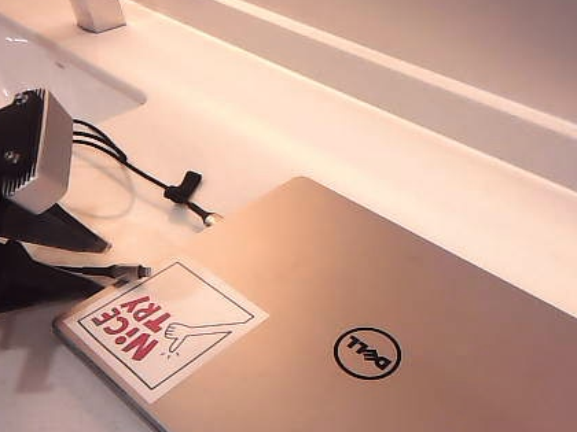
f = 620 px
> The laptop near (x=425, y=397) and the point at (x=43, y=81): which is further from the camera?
The point at (x=43, y=81).
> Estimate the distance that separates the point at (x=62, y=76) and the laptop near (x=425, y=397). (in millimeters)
557 mm.
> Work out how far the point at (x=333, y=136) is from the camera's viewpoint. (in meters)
0.602 m.
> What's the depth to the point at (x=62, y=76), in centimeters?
71.3 cm.
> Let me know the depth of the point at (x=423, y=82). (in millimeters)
591 mm.
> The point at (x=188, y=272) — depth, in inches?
16.6 in.
